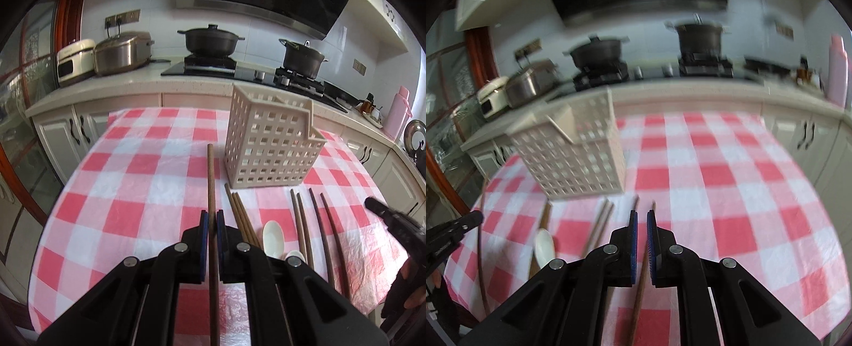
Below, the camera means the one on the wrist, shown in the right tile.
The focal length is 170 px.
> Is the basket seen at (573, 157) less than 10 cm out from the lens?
No.
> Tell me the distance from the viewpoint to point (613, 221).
23.3 cm.
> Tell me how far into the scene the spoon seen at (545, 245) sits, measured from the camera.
19.2 cm.
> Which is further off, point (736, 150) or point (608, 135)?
Point (736, 150).
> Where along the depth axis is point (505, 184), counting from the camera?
35.4 cm.
